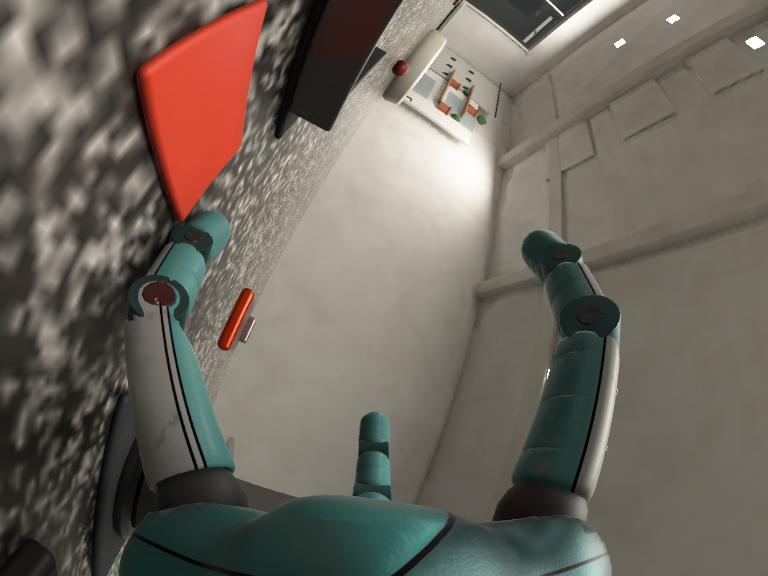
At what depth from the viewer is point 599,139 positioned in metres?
2.406

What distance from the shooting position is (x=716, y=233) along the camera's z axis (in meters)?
1.051

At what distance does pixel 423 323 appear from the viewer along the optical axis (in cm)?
291.2

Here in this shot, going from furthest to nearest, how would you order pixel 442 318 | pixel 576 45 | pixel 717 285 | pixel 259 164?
pixel 576 45, pixel 442 318, pixel 717 285, pixel 259 164

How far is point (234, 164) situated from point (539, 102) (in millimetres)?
5588

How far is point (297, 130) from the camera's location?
195mm

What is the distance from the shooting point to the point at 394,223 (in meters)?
2.995

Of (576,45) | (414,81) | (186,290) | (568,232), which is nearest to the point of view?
(186,290)

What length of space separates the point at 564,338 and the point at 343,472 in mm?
2760

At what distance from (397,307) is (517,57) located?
525.6 cm

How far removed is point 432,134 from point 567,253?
4047 millimetres

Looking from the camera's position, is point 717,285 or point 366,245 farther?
point 366,245

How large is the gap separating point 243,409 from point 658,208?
3.653 m

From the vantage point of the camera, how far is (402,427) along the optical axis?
102.23 inches

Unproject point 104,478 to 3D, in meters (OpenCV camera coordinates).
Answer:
(-0.120, 0.082, 0.068)

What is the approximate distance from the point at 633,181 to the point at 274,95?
2985 millimetres

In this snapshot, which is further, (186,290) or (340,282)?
(340,282)

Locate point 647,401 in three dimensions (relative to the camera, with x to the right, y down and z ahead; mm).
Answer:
(1582, 681, 1202)

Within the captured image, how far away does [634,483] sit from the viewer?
1001mm

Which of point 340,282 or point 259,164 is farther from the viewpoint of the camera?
point 340,282

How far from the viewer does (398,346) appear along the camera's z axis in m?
2.746

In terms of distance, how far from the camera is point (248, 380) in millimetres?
2119

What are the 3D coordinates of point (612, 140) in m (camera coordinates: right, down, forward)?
(2.404, -1.552, 2.217)
